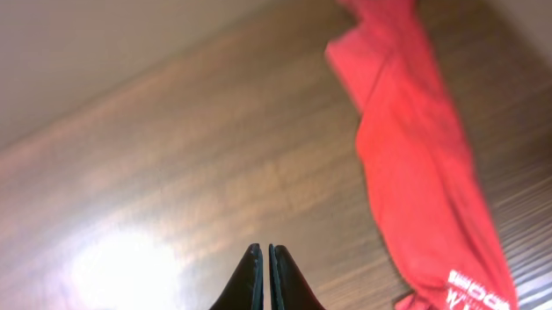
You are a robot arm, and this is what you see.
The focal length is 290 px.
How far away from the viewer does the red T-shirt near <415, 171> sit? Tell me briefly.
The depth at the red T-shirt near <415, 171> is 17.3 inches.
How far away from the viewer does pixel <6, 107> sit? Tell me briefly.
Pixel <6, 107> has a depth from the camera of 19.6 inches.
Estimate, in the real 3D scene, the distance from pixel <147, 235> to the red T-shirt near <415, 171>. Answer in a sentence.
The straight-line distance between pixel <147, 235> and the red T-shirt near <415, 171> is 18.2 inches.
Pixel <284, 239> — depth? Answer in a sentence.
Seen from the camera, pixel <284, 239> lies at a depth of 18.3 inches.
